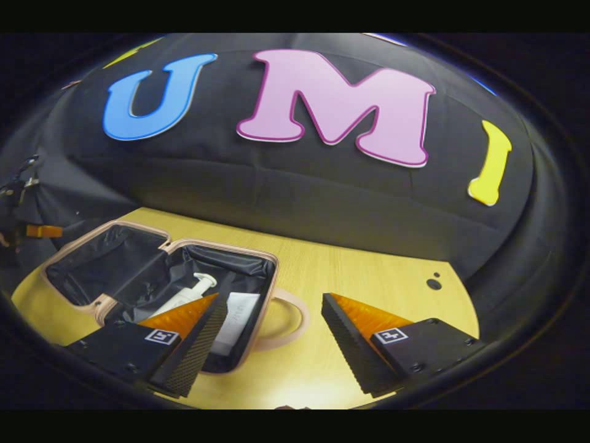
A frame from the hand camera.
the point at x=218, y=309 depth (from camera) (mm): 111
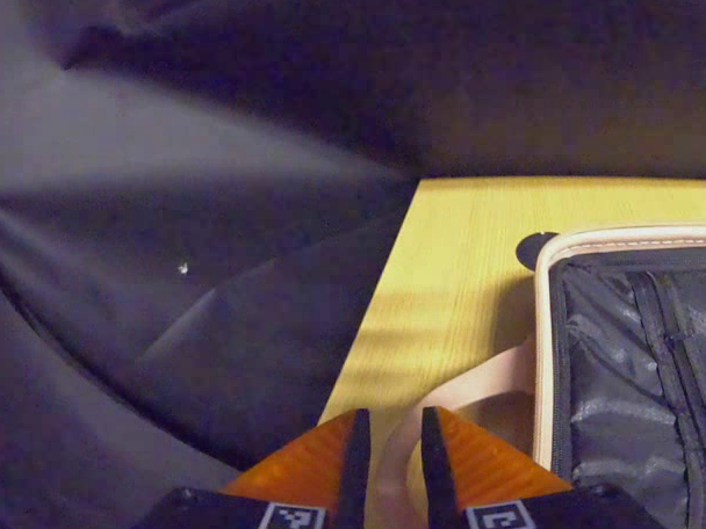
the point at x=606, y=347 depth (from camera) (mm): 168
